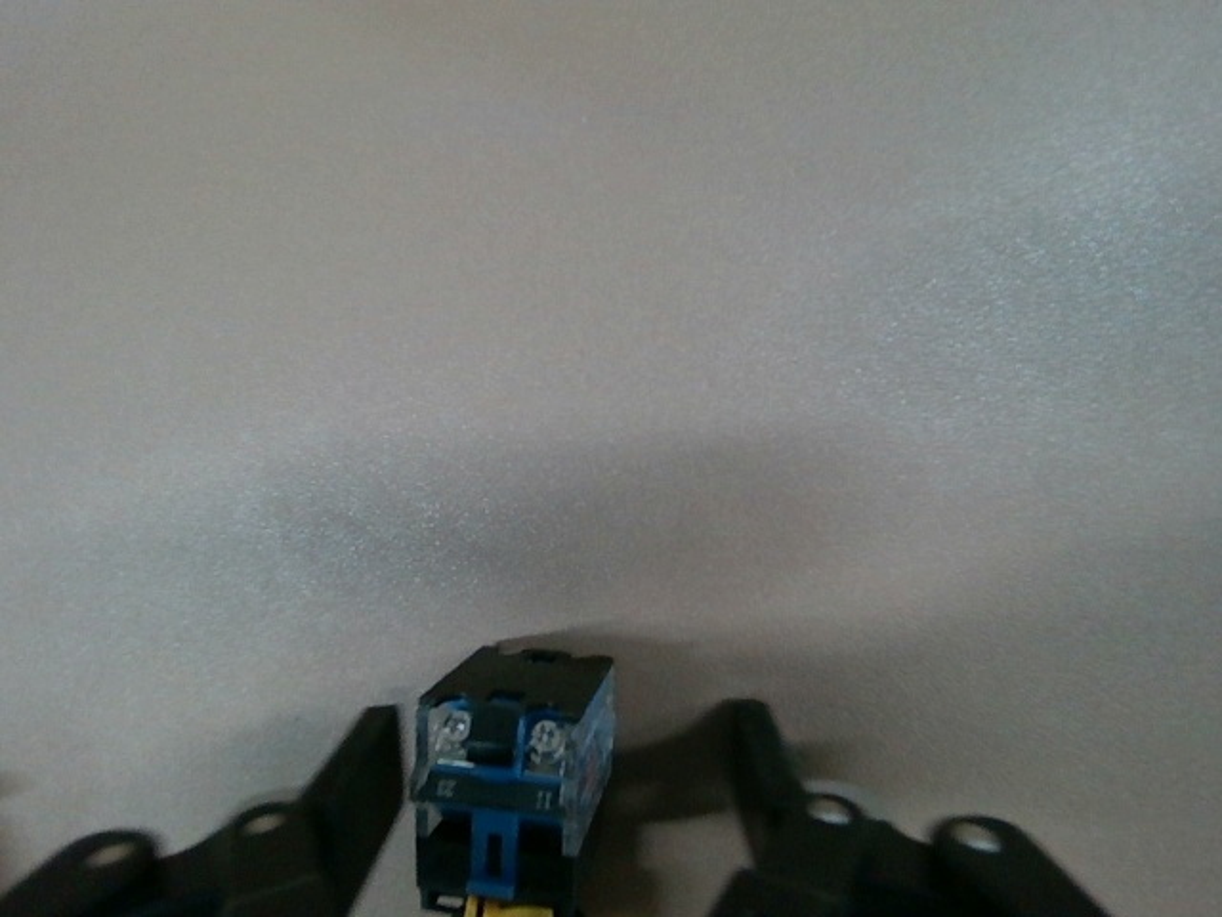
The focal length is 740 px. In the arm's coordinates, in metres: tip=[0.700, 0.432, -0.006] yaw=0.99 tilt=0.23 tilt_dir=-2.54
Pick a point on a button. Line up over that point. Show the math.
Button: at (512, 765)
Going straight down, the gripper lands at: (566, 730)
Offset right in the image ≈ 0.001 m
Offset up in the image ≈ 0.009 m, ignoring height (the point only appears below the landing spot because of the viewpoint)
Image right, in the arm's axes = (cos(yaw), sin(yaw)) = (cos(0.99), sin(0.99)) = (0.549, 0.836)
Image up, in the arm's axes = (-sin(yaw), cos(yaw)) = (-0.836, 0.549)
Move = offset right × image right + offset up × image up = 0.001 × (0.549, 0.836) + 0.009 × (-0.836, 0.549) = (-0.007, 0.006) m
New position = tip + move = (0.700, 0.432) + (-0.007, 0.006) = (0.693, 0.438) m
Length of the move = √((-0.007)² + 0.006²) = 0.009 m
Lined up before the move (within 0.02 m)? 0.009 < 0.02, so yes
